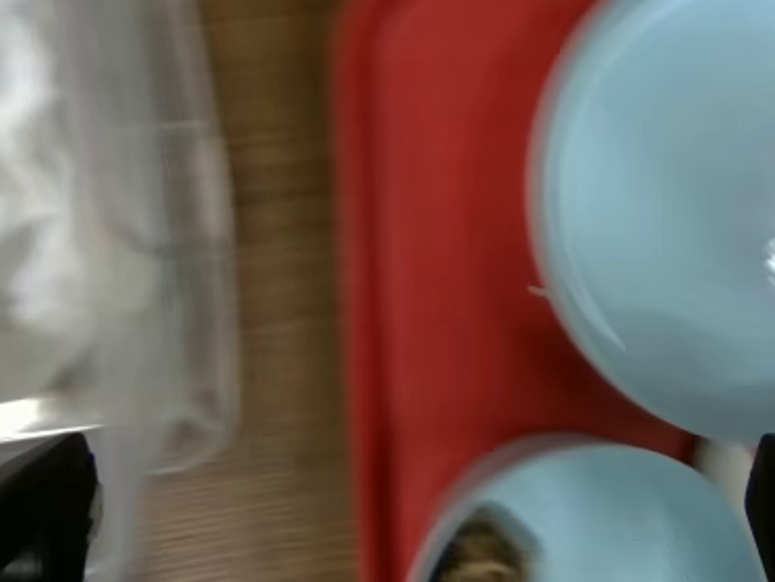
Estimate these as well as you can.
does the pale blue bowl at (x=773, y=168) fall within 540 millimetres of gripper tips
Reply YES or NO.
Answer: YES
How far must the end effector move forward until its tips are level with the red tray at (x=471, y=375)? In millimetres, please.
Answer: About 131 millimetres along the axis.
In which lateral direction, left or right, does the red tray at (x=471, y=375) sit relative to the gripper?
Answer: The red tray at (x=471, y=375)? right.
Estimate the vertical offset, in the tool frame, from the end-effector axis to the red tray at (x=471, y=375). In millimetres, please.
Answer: Go 87 millimetres down.
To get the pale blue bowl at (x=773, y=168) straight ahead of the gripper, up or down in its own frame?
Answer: Shift down.
